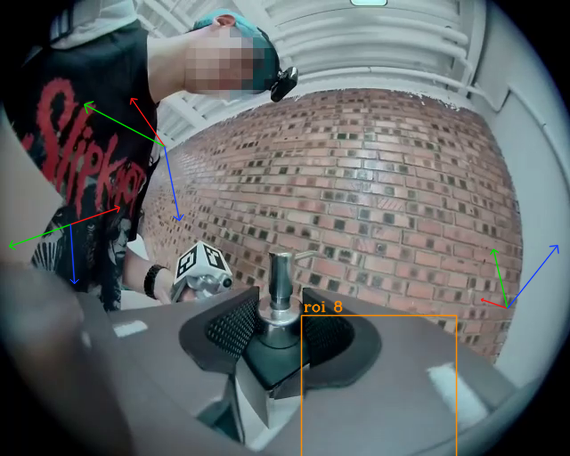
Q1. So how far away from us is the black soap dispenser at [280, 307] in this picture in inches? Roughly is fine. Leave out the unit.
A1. 4

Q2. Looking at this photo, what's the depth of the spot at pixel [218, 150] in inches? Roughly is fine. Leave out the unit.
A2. 44

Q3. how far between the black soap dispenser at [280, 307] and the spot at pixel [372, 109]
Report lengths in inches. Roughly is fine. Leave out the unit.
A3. 42

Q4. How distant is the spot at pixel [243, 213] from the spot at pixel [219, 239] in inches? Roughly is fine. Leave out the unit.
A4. 9

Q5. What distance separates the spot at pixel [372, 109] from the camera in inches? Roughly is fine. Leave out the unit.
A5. 23

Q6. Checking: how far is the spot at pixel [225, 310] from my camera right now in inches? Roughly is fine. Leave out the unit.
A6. 3

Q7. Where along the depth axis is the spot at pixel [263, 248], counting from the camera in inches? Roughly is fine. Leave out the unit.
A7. 25

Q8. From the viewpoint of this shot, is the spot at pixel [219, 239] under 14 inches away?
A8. No

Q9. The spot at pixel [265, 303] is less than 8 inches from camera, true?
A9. Yes

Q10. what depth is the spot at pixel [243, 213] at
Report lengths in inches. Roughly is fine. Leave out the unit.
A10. 30

